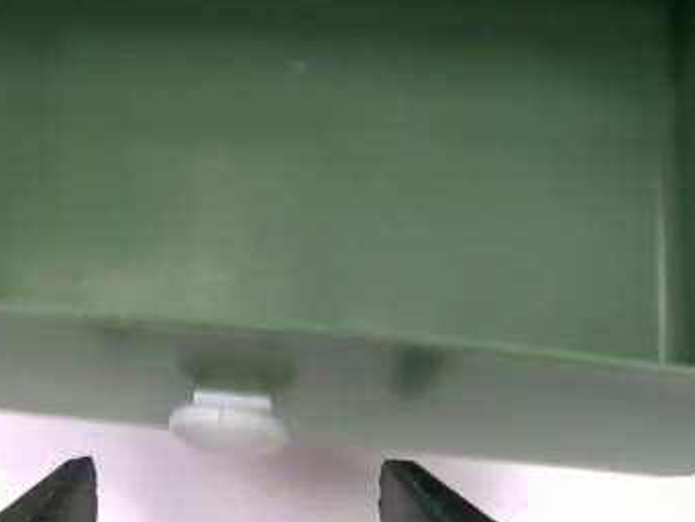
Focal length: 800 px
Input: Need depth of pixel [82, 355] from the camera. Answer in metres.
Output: Somewhere near 0.116 metres.
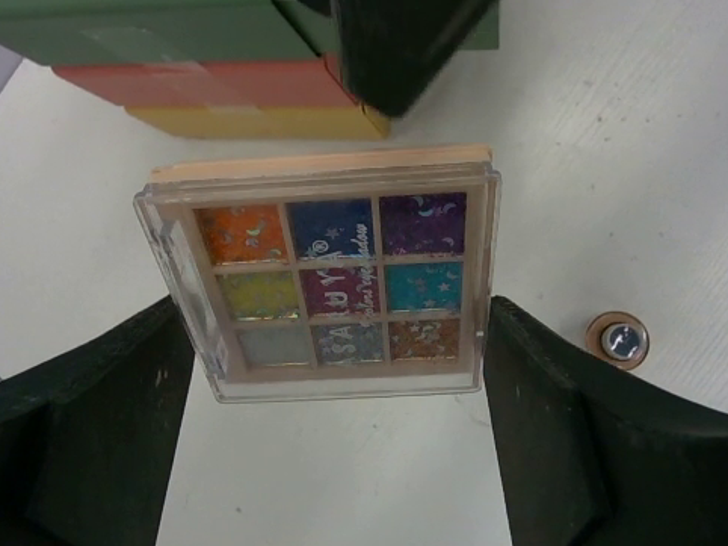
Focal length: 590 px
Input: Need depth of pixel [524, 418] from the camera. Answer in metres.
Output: Somewhere near 0.108 metres.
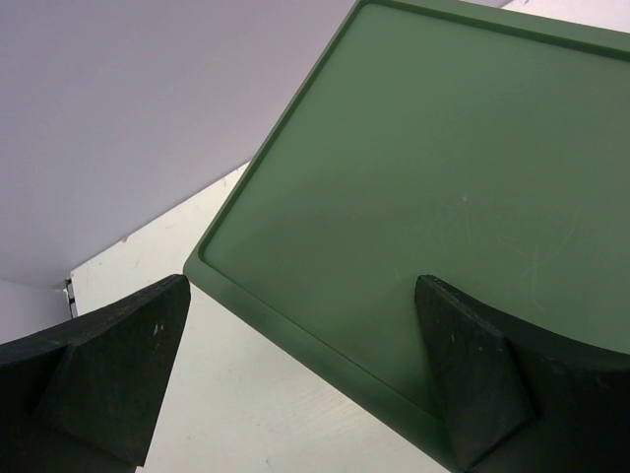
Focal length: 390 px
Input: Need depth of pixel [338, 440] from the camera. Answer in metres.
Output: Somewhere near 0.342 metres.
